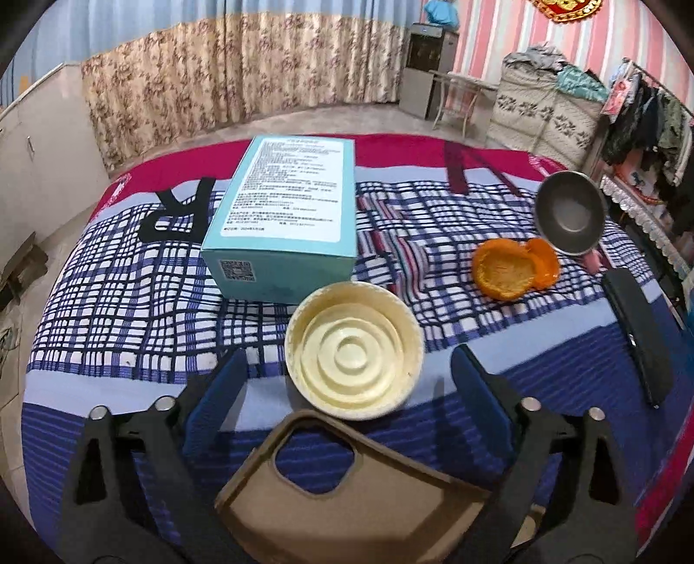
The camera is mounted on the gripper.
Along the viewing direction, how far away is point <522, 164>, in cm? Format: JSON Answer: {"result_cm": 28.1}
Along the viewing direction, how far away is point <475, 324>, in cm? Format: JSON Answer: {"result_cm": 14.8}
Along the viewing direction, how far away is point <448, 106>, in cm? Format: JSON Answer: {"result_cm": 205.6}
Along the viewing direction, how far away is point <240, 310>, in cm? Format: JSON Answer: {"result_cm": 13.3}
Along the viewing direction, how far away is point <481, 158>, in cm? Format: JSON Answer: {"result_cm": 25.8}
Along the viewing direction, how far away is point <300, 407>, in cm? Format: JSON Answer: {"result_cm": 10.6}
